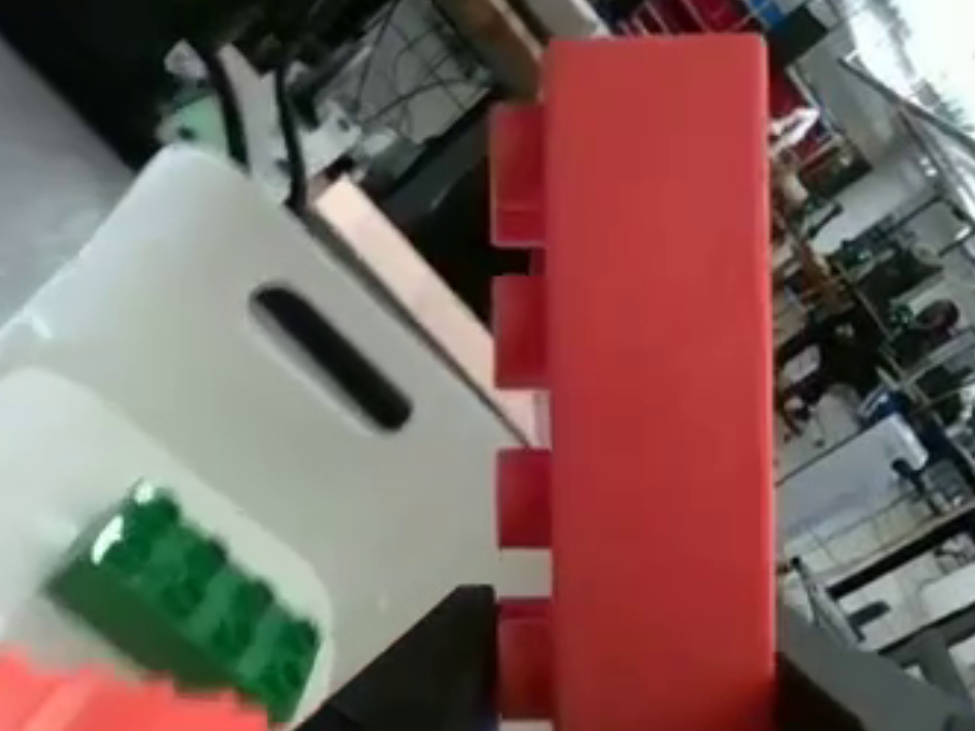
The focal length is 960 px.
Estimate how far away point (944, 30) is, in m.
4.579
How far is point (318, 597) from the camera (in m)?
0.301
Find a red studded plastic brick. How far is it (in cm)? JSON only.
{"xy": [629, 168], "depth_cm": 8.3}
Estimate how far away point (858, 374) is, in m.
5.176
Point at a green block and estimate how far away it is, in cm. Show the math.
Position in the image: (192, 617)
Endpoints: (89, 530), (300, 694)
Size in pixels = sqrt((300 - 89)**2 + (694 - 530)**2) = 267 px
Real size ~ 6.5 cm
Distance = focal length * real size / size in pixels = 960 * 6.5 / 267 = 23.4 cm
